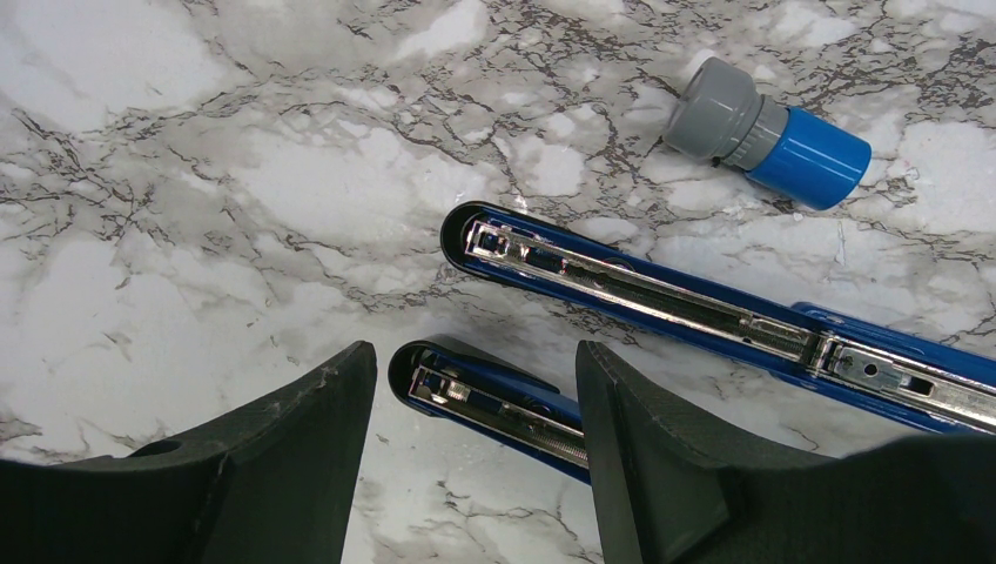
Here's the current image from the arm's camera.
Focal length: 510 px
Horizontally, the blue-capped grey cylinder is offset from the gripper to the right.
